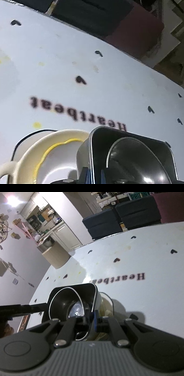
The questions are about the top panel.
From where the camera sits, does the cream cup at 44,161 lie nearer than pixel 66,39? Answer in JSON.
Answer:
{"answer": true}
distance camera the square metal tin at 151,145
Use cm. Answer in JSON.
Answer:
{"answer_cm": 20.4}
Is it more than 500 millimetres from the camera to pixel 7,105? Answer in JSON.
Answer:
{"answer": false}
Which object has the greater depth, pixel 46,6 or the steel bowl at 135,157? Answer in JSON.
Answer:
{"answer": "pixel 46,6"}
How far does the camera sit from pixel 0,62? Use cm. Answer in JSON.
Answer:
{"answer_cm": 33.9}
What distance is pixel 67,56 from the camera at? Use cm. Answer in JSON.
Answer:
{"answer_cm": 47.4}
